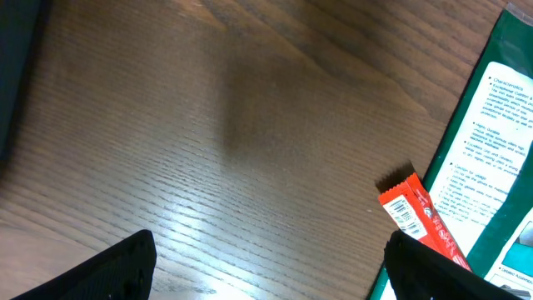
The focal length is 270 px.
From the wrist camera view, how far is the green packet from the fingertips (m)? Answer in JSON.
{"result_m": 0.183}
